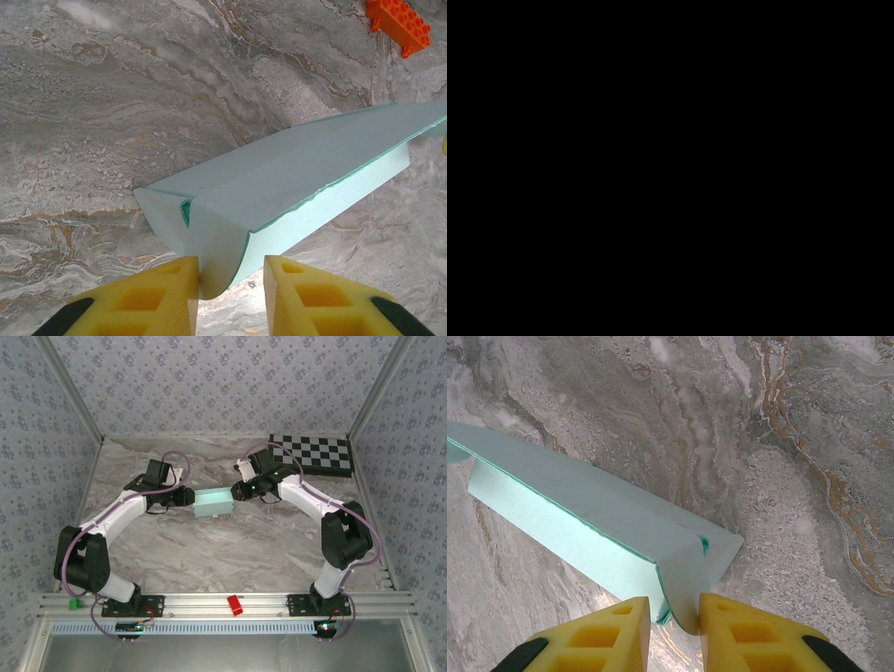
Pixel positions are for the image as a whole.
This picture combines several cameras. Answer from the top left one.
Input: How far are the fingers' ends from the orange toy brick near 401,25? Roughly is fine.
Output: about 38 cm
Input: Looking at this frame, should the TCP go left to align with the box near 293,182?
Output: nope
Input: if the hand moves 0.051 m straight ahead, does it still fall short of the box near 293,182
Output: nope
